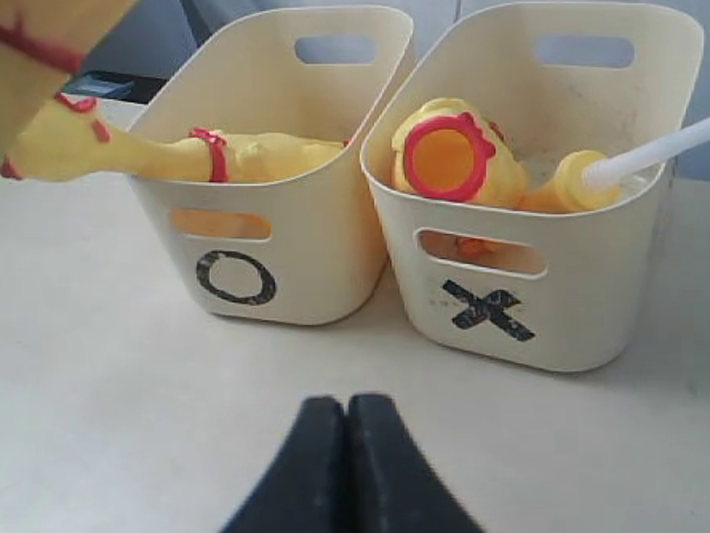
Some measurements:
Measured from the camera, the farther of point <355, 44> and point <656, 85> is point <355, 44>.
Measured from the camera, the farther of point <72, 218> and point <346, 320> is point <72, 218>.
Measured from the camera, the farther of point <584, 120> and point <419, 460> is point <584, 120>.
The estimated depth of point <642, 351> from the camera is 52 centimeters.
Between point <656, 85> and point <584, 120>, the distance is 7 centimeters.
